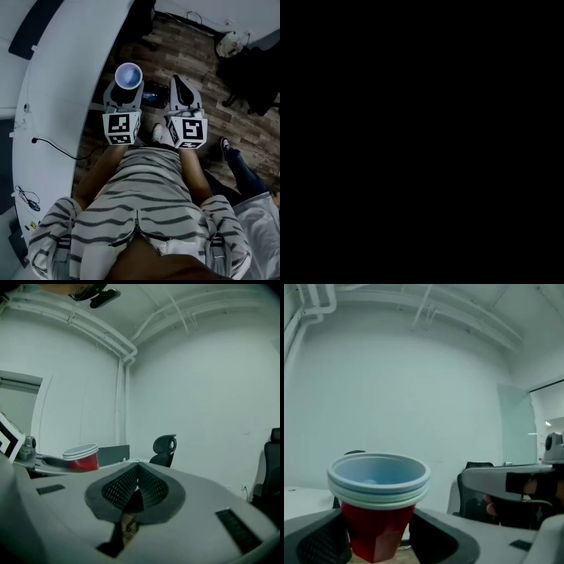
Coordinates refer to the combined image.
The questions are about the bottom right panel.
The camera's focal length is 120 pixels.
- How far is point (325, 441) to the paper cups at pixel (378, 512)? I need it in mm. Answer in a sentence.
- As the crow flies, point (325, 441) to the paper cups at pixel (378, 512) is 1177mm.
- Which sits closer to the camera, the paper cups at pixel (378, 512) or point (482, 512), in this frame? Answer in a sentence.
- Looking at the paper cups at pixel (378, 512) and point (482, 512), what sits nearer the lens is the paper cups at pixel (378, 512).
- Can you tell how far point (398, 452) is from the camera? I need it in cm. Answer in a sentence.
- The estimated depth of point (398, 452) from the camera is 121.8cm.
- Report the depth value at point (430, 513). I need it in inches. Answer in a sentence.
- The distance between the lens and point (430, 513) is 3.8in.
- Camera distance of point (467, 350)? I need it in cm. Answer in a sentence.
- Point (467, 350) has a depth from the camera of 212.5cm.
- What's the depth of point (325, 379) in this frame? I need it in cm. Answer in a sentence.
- Point (325, 379) lies at roughly 99.3cm from the camera.
